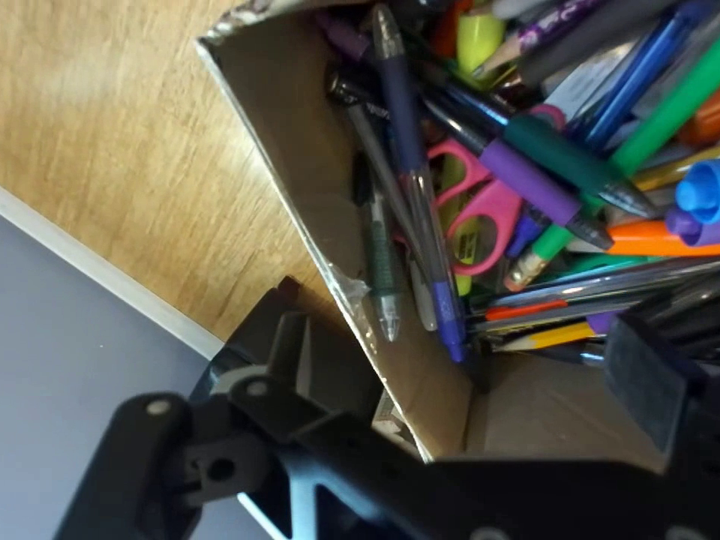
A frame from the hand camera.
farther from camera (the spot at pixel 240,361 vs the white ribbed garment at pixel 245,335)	Not found.
measured depth of the spot at pixel 714,82	148 mm.
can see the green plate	NO.
the box wall at pixel 300,165 range from camera	192 mm.
